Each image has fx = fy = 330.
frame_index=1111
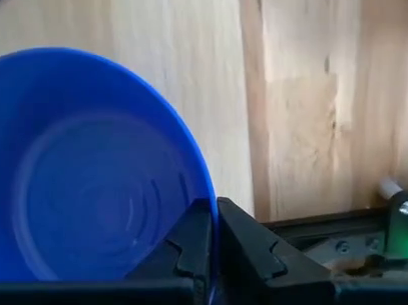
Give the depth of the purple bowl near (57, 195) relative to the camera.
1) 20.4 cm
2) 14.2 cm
2
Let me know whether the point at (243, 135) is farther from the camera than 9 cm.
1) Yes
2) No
1
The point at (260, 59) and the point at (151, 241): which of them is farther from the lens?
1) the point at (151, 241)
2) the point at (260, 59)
2
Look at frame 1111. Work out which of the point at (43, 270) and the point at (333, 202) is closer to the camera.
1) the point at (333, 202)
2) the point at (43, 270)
2
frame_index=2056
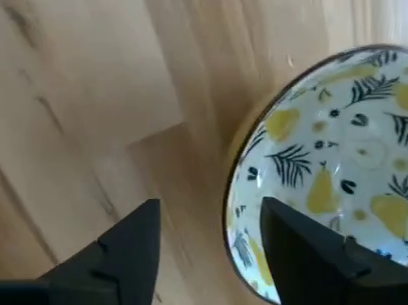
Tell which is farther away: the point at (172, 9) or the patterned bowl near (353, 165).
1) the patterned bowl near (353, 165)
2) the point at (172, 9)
1
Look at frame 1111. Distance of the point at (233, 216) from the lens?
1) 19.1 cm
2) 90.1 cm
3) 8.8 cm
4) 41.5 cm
3
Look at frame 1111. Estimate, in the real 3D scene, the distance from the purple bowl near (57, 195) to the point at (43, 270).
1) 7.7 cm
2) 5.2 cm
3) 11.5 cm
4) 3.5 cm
4
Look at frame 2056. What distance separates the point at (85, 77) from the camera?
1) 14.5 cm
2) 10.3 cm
1
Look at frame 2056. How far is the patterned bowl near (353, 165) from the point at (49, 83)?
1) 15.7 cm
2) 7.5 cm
1
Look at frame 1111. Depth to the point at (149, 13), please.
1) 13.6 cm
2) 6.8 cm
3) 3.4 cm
1
